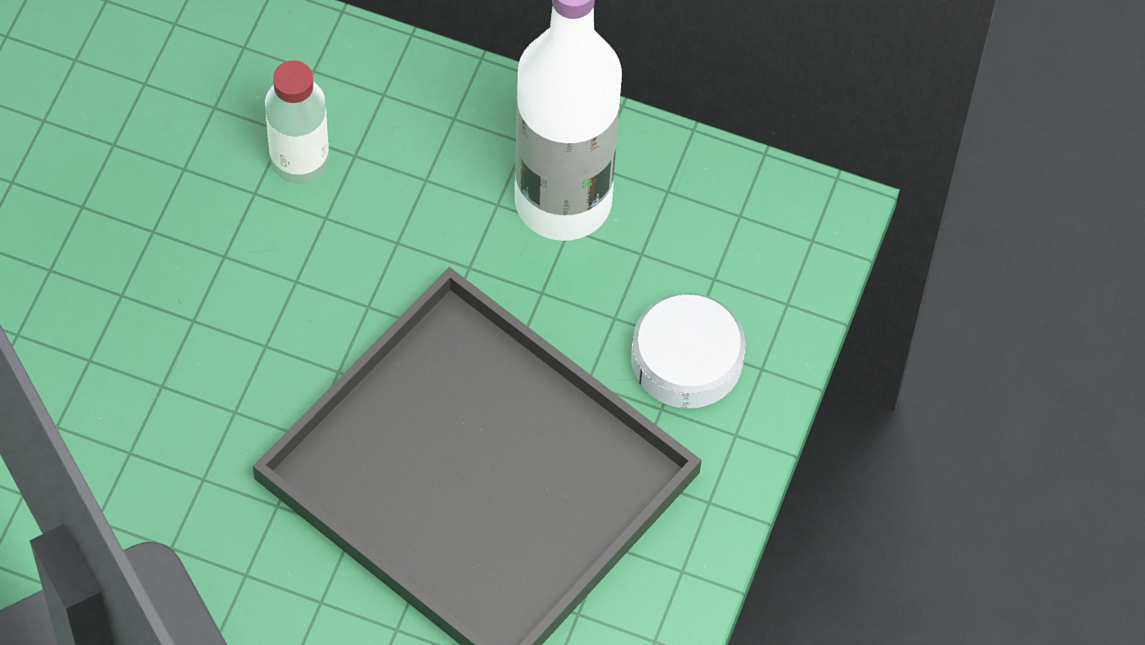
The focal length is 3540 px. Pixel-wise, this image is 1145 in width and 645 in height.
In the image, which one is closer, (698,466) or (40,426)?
(40,426)

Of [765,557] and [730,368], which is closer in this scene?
[730,368]

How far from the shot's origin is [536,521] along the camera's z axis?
2629 mm

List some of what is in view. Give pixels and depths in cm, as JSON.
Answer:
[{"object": "can", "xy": [688, 350], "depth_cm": 266.2}]

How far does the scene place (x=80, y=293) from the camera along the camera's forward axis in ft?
8.890

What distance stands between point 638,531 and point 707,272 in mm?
234

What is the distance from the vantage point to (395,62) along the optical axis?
281.2 cm

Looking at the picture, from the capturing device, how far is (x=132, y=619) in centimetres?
221.0

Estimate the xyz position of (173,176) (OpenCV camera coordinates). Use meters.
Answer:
(-0.310, -0.114, 2.759)

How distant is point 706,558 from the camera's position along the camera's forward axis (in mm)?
2623

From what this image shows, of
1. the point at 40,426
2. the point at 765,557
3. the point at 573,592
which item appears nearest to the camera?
the point at 40,426

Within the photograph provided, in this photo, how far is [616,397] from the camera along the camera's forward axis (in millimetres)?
2655

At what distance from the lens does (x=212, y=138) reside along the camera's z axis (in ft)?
9.105

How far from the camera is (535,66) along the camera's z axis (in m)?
2.567

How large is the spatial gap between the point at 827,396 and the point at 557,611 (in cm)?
116.9

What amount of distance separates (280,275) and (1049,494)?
1198mm

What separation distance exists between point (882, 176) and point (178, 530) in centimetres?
93.8

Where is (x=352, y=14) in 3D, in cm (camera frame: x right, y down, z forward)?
(-17.5, -24.6, 283.1)
